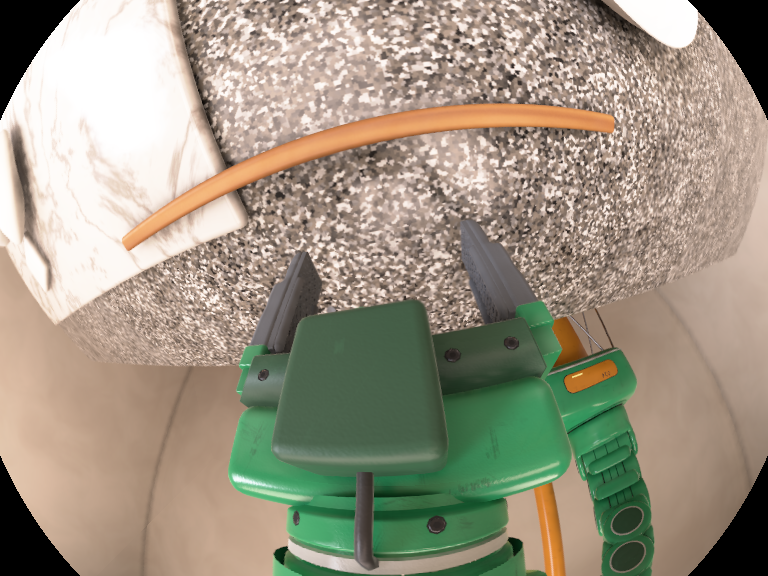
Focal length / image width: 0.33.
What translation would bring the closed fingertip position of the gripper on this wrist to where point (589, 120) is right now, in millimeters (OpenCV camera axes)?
(184, -130, -19)

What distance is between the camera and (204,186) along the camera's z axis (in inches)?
6.43

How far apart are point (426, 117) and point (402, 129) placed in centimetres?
2.0

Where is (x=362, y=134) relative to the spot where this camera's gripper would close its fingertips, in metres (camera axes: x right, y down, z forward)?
(-0.017, -0.087, -0.001)

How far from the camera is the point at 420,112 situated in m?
0.147

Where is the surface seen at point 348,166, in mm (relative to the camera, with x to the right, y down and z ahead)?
(-30, -102, 193)

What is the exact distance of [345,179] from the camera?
0.659 feet

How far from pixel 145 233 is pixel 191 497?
1.779m

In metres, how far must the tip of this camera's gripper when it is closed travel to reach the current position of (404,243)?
0.093

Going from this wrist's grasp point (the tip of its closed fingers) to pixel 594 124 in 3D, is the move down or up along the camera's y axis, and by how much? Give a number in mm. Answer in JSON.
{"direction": "up", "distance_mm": 129}

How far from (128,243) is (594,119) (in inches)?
19.61

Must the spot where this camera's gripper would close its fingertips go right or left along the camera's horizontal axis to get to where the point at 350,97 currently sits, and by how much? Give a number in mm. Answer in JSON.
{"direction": "left", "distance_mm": 27}

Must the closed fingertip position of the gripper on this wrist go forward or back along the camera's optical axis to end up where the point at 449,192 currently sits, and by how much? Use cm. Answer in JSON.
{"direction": "forward", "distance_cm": 5.3}

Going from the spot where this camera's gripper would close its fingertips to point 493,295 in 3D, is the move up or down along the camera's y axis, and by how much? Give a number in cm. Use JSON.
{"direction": "down", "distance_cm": 2.5}

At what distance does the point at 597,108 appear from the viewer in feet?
0.447

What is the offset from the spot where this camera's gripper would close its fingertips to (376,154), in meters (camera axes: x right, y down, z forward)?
(-0.007, -0.088, 0.030)

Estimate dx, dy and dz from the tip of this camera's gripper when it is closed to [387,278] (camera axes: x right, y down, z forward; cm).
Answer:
(0.2, 1.1, 11.7)

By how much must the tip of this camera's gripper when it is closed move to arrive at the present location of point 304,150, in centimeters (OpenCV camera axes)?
(-5.9, -7.9, 0.2)

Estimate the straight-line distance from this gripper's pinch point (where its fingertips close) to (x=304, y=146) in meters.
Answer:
0.100

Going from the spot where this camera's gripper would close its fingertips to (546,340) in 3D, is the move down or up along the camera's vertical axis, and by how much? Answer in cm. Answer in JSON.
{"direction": "down", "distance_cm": 3.9}
